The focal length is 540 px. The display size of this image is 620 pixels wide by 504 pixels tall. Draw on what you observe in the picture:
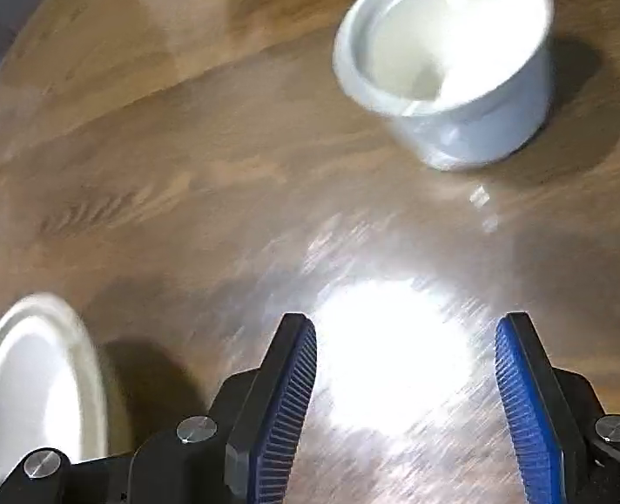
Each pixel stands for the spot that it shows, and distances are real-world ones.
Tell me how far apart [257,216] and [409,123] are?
11.1 centimetres

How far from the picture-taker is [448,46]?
20.8cm

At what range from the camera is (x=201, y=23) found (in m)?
0.364

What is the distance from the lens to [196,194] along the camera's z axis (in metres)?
0.303

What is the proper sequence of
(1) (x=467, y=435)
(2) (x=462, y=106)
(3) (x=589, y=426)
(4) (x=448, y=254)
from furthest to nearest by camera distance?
(4) (x=448, y=254) > (1) (x=467, y=435) > (2) (x=462, y=106) > (3) (x=589, y=426)

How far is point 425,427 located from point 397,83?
5.42 inches

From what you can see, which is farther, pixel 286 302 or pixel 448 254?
pixel 286 302

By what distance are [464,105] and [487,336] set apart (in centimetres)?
8.9

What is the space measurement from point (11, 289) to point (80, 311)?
0.106 metres

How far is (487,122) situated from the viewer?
184 mm

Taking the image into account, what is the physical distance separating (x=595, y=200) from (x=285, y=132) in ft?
0.536

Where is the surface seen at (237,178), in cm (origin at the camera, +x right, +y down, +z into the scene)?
(-4.0, -3.9, 29.1)

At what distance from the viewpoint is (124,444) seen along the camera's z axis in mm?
221

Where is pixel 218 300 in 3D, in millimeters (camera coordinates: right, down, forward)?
(-47, 25, 271)

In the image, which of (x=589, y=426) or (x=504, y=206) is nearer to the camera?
(x=589, y=426)

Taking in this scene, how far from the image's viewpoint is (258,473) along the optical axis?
0.259ft

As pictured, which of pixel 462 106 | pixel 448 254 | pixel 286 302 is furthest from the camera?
pixel 286 302

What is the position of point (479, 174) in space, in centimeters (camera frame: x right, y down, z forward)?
(7.2, -3.3, 22.1)

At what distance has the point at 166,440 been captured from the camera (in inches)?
3.26

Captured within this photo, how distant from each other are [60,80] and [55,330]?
311 mm

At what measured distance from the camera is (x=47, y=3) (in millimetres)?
573

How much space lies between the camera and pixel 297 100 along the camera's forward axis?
288 mm

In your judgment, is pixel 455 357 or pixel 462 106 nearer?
pixel 462 106
